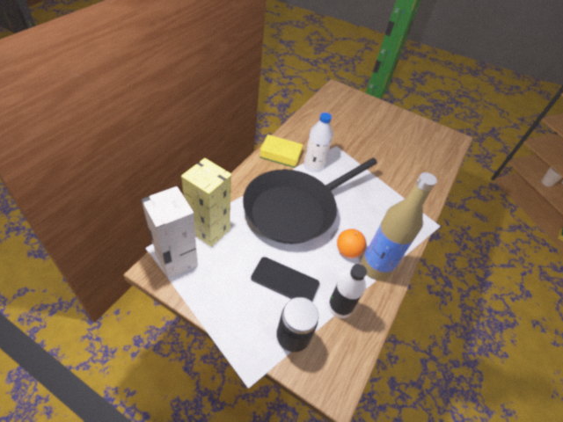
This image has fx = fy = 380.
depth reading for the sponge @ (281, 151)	108 cm
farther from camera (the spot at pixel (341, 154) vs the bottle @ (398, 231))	the spot at pixel (341, 154)
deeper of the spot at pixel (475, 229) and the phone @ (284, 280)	the spot at pixel (475, 229)
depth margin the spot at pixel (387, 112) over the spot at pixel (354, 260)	42 cm
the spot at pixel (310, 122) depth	124 cm
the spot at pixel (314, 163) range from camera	106 cm
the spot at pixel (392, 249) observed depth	79 cm
